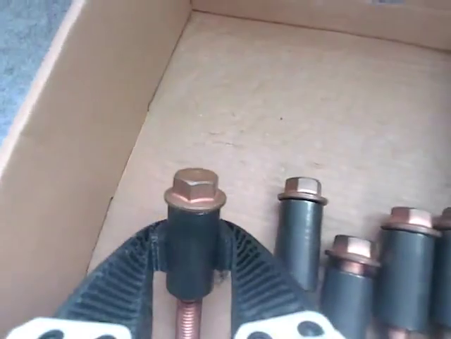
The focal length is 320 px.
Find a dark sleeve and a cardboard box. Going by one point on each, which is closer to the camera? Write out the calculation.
Dark sleeve: pixel (191, 262), depth: about 11.0 cm
Cardboard box: pixel (85, 141), depth: about 13.9 cm
Depths: 11.0 < 13.9
Answer: dark sleeve
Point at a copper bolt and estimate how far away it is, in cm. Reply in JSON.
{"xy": [195, 189], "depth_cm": 10.5}
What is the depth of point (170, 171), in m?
0.169
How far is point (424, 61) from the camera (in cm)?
16.5
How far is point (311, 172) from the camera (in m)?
0.156
